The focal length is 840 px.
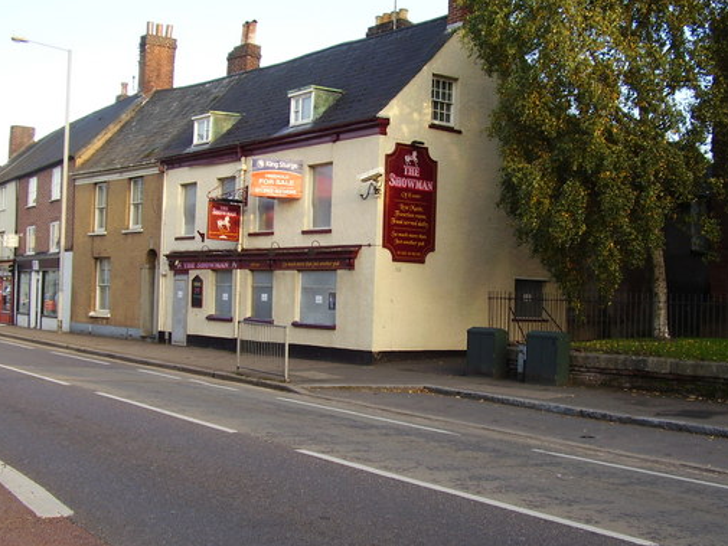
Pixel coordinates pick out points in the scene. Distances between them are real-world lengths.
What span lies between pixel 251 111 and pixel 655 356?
54.5 feet

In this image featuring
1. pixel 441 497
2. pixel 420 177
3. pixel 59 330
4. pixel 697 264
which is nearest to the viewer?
pixel 441 497

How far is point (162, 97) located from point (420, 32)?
1566 cm

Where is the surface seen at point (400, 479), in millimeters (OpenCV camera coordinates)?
(348, 1989, 8058)

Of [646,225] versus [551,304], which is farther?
[551,304]

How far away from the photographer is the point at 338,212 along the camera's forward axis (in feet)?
73.8

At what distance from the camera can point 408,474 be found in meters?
8.30

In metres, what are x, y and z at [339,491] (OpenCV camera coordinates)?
(-0.21, 1.92, 7.33)

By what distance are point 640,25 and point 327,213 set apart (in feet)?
31.7

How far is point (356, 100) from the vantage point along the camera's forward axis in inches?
921

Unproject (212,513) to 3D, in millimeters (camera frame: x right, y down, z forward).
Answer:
(-1168, 1858, 6464)

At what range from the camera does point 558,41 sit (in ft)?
52.1

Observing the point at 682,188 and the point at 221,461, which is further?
the point at 682,188

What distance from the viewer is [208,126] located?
28.0 meters

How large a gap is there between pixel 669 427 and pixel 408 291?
985 cm

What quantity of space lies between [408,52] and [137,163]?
1166cm

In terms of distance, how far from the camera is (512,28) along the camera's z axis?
1685 cm

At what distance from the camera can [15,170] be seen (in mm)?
43315

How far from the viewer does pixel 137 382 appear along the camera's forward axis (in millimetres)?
16229

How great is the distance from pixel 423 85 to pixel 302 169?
408 cm

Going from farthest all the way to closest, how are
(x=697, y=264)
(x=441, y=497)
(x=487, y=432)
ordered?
(x=697, y=264)
(x=487, y=432)
(x=441, y=497)

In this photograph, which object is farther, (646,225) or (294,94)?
(294,94)

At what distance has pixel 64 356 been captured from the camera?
22554 mm
